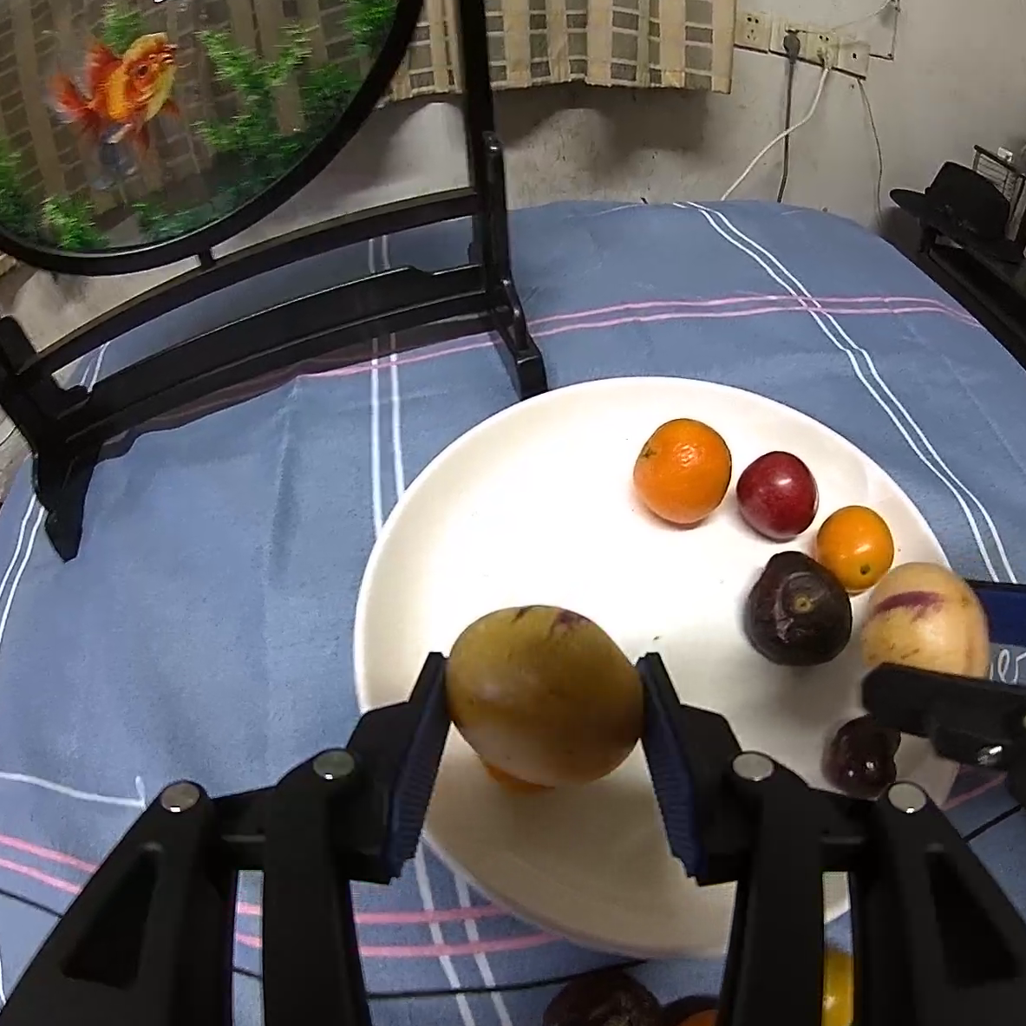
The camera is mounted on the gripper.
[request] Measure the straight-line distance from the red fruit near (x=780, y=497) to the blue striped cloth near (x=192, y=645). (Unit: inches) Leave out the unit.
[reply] 11.1
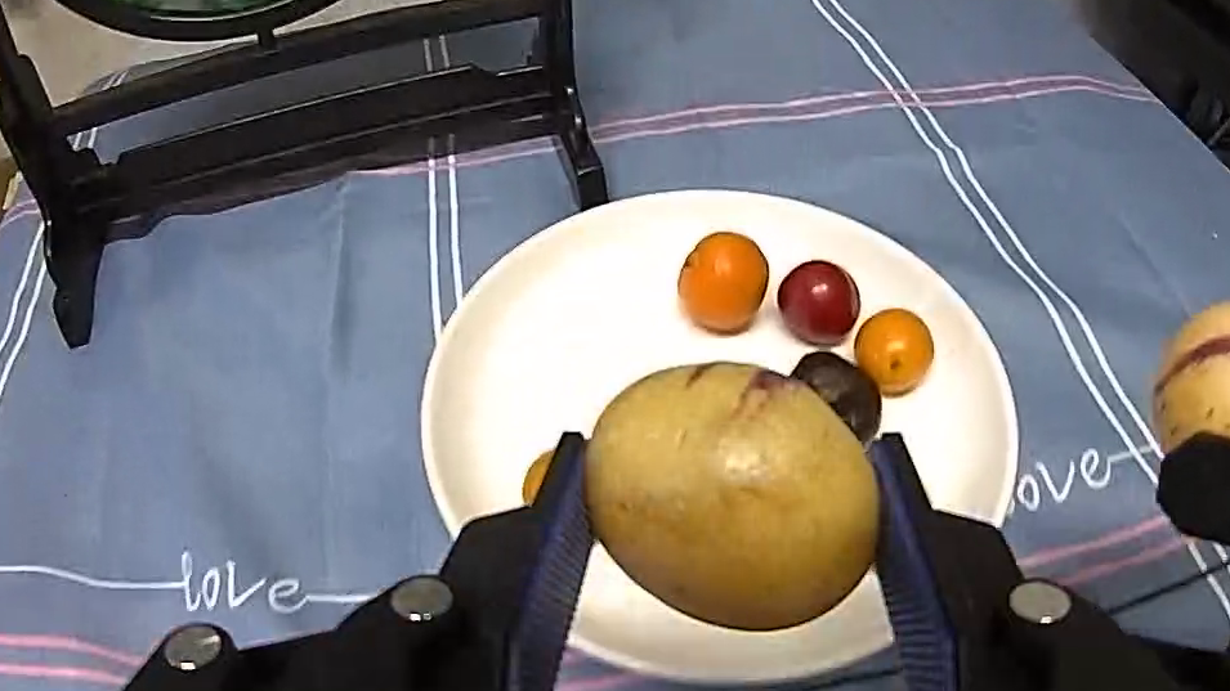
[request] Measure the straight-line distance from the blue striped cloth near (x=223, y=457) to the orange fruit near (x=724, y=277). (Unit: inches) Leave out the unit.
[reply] 10.2
